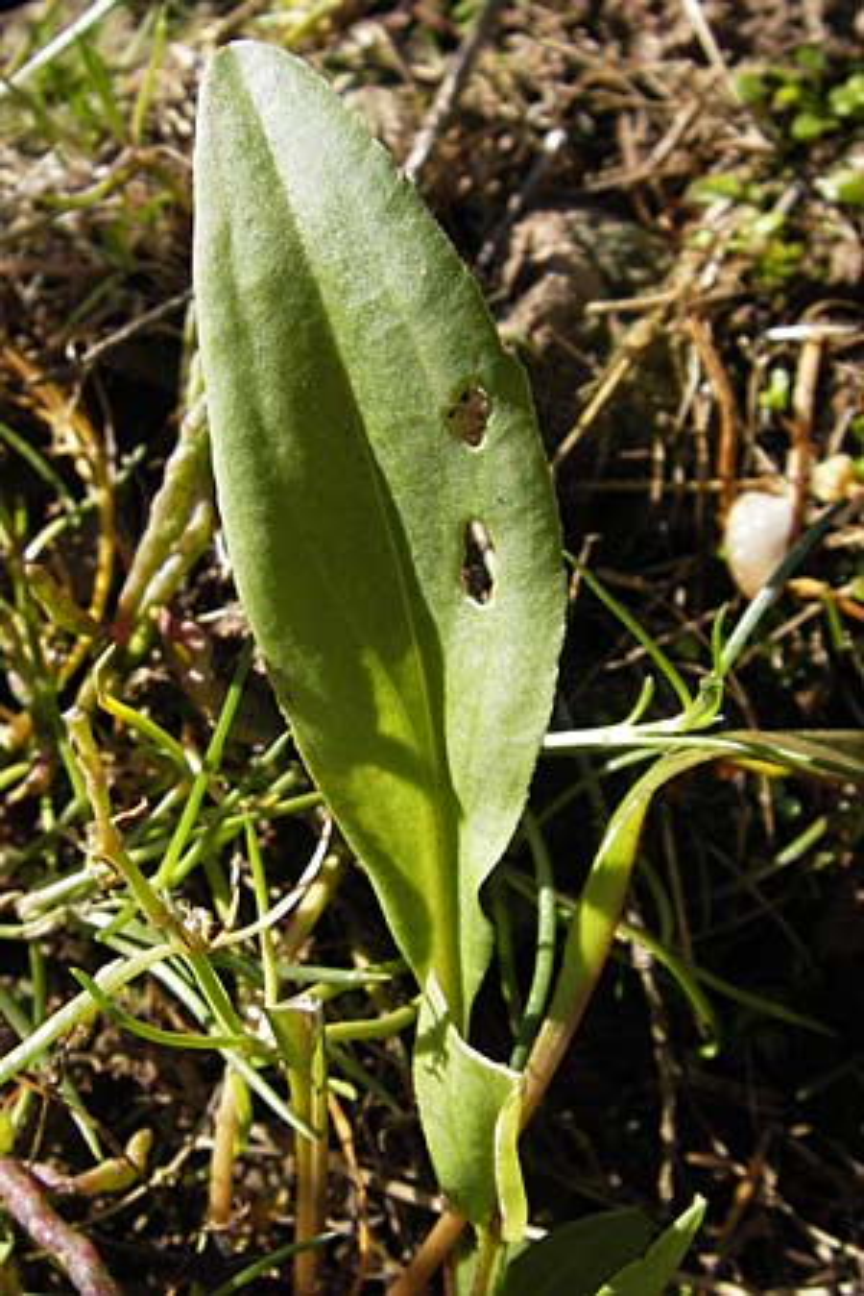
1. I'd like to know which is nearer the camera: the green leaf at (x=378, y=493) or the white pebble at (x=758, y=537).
The nearer one is the green leaf.
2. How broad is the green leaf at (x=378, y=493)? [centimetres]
Somewhere near 2.2 centimetres.
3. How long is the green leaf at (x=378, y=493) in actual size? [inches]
close to 2.7 inches
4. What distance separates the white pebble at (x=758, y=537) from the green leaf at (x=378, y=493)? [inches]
They're about 1.8 inches apart.
